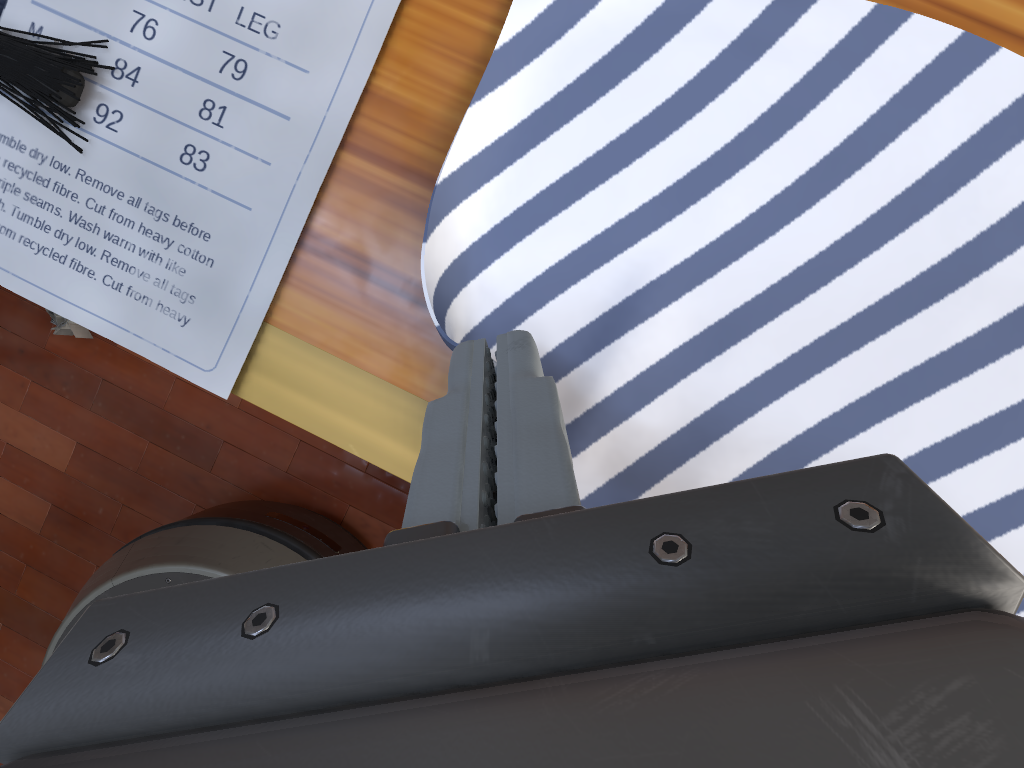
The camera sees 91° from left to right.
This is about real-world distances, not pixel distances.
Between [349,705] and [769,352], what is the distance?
0.162 metres

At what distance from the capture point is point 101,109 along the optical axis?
188 millimetres

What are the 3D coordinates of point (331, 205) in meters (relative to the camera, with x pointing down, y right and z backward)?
(-0.065, -0.065, -0.183)

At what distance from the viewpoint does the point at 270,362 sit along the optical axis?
0.614 ft

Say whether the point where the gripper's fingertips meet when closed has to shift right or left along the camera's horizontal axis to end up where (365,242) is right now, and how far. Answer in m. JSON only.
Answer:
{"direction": "left", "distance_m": 0.049}

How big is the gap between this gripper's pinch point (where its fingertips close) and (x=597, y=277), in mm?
50

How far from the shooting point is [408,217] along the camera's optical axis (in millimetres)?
180

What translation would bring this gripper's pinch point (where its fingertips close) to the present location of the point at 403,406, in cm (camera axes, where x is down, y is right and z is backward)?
(1.4, -3.5, -3.0)

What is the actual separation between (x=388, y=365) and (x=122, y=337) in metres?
0.103

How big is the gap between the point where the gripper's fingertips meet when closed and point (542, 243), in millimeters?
51

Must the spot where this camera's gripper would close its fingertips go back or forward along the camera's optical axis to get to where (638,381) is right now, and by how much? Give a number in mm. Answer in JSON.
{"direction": "forward", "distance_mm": 20}

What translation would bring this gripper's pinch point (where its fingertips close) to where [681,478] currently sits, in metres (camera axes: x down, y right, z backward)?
(0.038, 0.062, -0.021)

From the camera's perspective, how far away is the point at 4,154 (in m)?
0.191

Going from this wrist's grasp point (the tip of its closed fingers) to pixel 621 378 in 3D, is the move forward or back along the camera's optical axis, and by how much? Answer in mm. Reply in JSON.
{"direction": "forward", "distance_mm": 20}

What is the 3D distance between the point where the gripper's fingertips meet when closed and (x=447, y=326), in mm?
27

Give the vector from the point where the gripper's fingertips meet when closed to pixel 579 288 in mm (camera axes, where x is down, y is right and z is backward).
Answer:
(-27, 27, -22)

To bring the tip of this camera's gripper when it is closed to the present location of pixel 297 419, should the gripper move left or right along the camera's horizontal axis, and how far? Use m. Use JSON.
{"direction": "left", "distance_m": 0.075}

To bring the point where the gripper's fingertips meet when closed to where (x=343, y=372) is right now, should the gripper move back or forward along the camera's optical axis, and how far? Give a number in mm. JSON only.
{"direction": "forward", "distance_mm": 32}

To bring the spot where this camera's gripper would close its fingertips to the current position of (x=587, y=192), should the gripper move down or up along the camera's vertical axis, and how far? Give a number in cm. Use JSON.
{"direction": "up", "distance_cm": 6.0}

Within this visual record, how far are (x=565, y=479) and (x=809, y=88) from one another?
0.163 meters
